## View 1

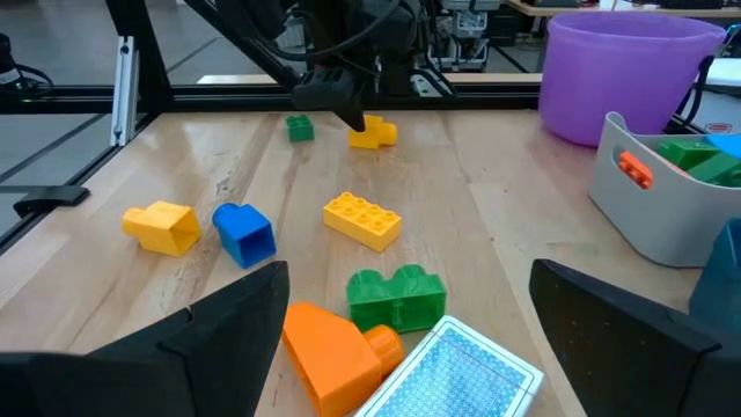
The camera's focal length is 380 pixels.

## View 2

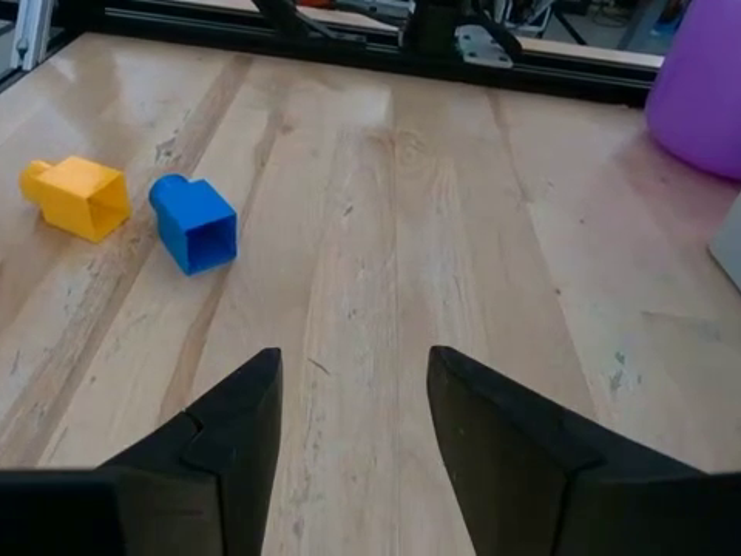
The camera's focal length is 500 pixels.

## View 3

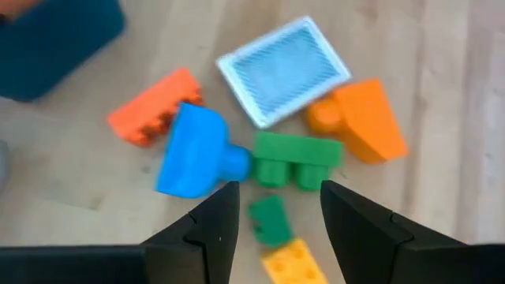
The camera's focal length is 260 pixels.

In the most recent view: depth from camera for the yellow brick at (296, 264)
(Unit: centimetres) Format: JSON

{"answer_cm": 17.3}

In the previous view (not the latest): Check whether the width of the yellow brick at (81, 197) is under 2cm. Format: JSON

{"answer": false}

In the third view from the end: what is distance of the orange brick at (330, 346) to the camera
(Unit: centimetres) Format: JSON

{"answer_cm": 20.9}

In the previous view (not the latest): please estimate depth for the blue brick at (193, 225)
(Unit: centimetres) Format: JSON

{"answer_cm": 25.3}

